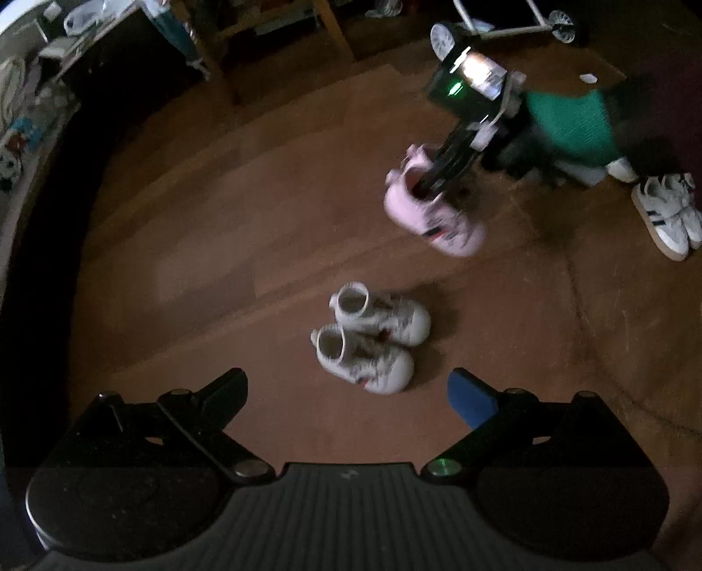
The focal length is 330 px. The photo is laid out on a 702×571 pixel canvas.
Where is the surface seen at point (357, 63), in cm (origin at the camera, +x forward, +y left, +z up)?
(76.5, -2.9, 65.4)

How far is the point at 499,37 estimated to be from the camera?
690mm

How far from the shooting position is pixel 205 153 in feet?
2.540

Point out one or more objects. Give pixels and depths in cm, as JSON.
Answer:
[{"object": "brown wooden floor", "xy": [220, 246], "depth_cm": 61.3}, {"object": "small white baby shoes", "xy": [373, 338], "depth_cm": 44.7}]

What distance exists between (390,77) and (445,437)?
0.799 meters

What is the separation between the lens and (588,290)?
41.3cm

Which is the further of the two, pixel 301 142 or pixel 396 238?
pixel 301 142

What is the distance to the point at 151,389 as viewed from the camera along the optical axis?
1.727 feet

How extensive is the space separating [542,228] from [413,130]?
319 millimetres

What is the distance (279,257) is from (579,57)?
1018mm

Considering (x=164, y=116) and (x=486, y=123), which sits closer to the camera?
(x=486, y=123)

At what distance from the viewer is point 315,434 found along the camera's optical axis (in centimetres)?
43.3

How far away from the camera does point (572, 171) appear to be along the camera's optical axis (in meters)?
0.257

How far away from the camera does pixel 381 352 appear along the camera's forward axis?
1.408 ft

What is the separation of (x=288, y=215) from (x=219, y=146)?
37.8 centimetres

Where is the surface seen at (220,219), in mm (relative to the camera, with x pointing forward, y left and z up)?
(644, 266, 160)

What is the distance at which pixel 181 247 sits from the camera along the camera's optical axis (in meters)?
0.646

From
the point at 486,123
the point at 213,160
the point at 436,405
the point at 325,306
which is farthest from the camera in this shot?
the point at 213,160
